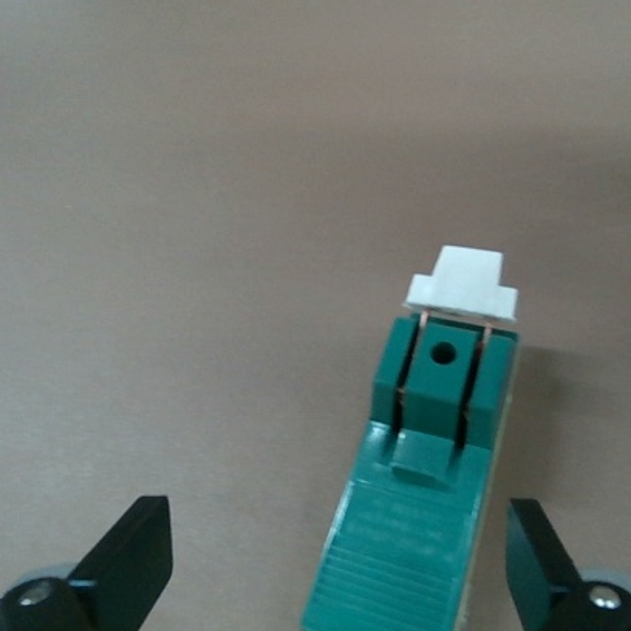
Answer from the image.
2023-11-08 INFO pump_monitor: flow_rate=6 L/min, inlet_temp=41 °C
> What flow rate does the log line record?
6 L/min
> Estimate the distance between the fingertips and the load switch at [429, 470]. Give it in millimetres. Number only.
37
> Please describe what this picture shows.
The picture shows a green electrical knife switch with a white end piece resting on a plain brownish surface, with two black gripper fingers at the lower edge.
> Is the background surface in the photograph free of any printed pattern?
Yes, the surface is plain and has no printed pattern.
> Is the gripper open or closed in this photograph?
The gripper is open.
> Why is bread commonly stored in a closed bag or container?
Bread is stored in this way because limiting its exposure to air slows its drying out.
